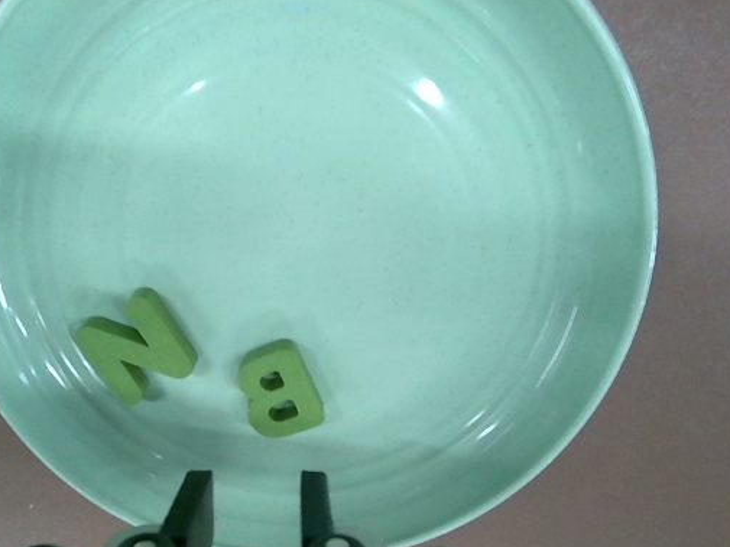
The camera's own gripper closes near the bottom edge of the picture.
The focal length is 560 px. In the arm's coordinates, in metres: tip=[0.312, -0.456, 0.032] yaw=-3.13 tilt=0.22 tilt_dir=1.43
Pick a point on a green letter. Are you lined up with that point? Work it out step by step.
Green letter: at (286, 404)
Where the gripper would land: (263, 458)
Error right in the image ≈ 0.009 m
Error up in the image ≈ 0.021 m
Image right, in the arm's axes = (cos(yaw), sin(yaw)) = (cos(-3.13), sin(-3.13)) = (-1.000, -0.012)
Image up, in the arm's axes = (-sin(yaw), cos(yaw)) = (0.012, -1.000)
Move = error right · image right + error up · image up = 0.009 · (-1.000, -0.012) + 0.021 · (0.012, -1.000) = (-0.009, -0.021) m
New position = tip + move = (0.312, -0.456) + (-0.009, -0.021) = (0.303, -0.477) m
Distance to move = √((-0.009)² + (-0.021)²) = 0.023 m
Lined up (within 0.02 m)? 0.023 ≥ 0.02, so no
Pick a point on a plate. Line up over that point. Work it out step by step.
Plate: at (379, 169)
Where the gripper would land: (263, 458)
Error right in the image ≈ 0.038 m
Error up in the image ≈ 0.099 m
Image right, in the arm's axes = (cos(yaw), sin(yaw)) = (cos(-3.13), sin(-3.13)) = (-1.000, -0.012)
Image up, in the arm's axes = (-sin(yaw), cos(yaw)) = (0.012, -1.000)
Move = error right · image right + error up · image up = 0.038 · (-1.000, -0.012) + 0.099 · (0.012, -1.000) = (-0.037, -0.099) m
New position = tip + move = (0.312, -0.456) + (-0.037, -0.099) = (0.275, -0.555) m
Distance to move = √((-0.037)² + (-0.099)²) = 0.106 m
Lined up before the move (within 0.02 m)? 0.106 ≥ 0.02, so no
